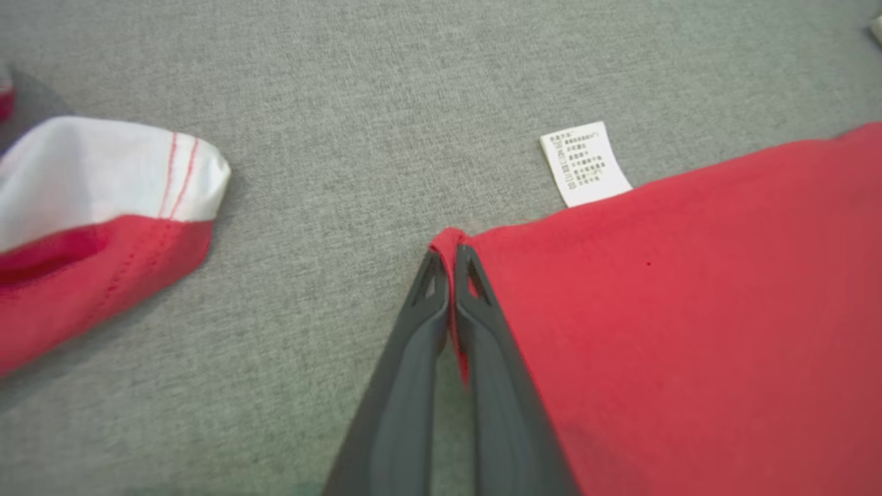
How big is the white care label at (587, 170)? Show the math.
Physical size: about 3.0 cm
Edge pixels: (571, 127), (599, 199)
Size in pixels = sqrt((599 - 571)^2 + (199 - 127)^2) = 77 px
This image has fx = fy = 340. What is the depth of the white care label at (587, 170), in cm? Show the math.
Depth = focal length * physical size / size in pixels = 340 * 3.0 / 77 = 13.2 cm
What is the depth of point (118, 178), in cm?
8.9
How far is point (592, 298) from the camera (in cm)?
10.9
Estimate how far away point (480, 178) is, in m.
0.118
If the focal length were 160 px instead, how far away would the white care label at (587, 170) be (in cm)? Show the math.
Depth = focal length * physical size / size in pixels = 160 * 3.0 / 77 = 6.2 cm
